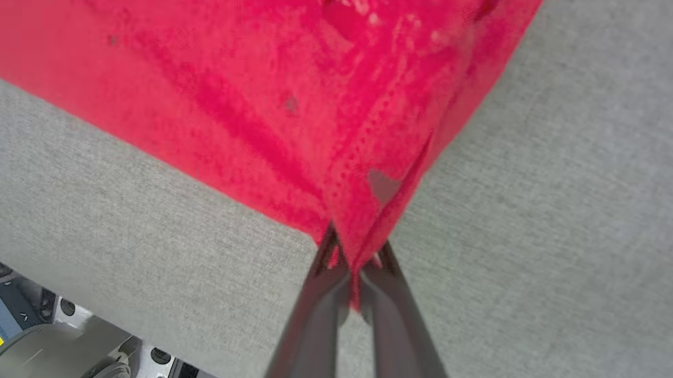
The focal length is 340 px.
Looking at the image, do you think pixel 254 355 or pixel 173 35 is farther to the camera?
pixel 254 355

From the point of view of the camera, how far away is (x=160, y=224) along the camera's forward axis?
15.3cm

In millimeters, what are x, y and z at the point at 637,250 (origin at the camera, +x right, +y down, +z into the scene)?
(115, 24, 119)

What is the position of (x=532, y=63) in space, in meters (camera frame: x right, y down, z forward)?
(0.067, -0.043, 0.113)

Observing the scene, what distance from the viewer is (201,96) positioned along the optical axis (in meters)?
0.130

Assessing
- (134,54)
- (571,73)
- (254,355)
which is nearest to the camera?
(571,73)

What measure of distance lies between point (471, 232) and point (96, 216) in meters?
0.169

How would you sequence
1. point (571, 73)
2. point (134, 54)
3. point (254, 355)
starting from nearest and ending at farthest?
1. point (571, 73)
2. point (134, 54)
3. point (254, 355)

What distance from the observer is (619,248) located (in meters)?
0.120

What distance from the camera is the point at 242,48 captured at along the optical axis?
0.124m

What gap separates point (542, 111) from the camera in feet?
0.378

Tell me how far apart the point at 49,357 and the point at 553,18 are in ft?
1.623

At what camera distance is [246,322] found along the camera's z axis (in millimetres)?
158

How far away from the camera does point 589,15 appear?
0.108 m

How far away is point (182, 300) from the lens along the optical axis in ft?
0.535

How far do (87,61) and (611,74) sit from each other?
196 mm

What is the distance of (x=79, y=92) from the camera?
143mm

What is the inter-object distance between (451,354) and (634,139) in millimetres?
111

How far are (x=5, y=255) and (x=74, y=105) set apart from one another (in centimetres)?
11.0

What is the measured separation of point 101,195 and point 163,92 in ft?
0.203

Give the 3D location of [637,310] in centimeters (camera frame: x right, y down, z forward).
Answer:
(12.1, 4.9, 12.4)

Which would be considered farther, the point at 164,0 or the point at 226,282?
the point at 226,282
